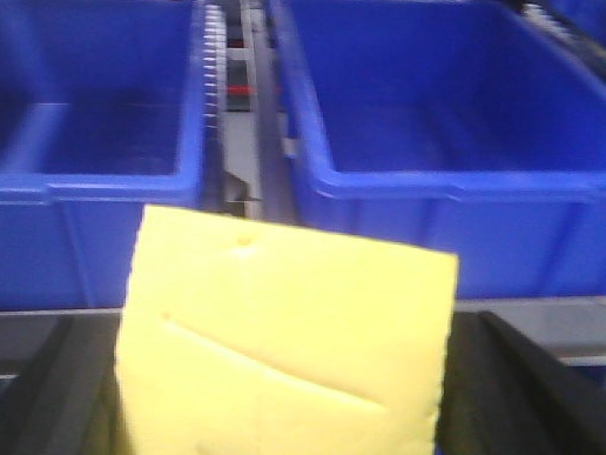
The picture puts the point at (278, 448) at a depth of 91 mm.
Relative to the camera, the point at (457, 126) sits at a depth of 876 mm.
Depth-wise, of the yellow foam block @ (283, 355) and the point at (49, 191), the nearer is the yellow foam block @ (283, 355).
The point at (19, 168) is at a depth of 735 mm.
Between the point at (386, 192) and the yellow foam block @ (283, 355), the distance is 411 mm.
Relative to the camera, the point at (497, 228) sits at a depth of 527 mm.
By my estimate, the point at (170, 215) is 94 mm from the camera.
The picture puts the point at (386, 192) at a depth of 491 mm.
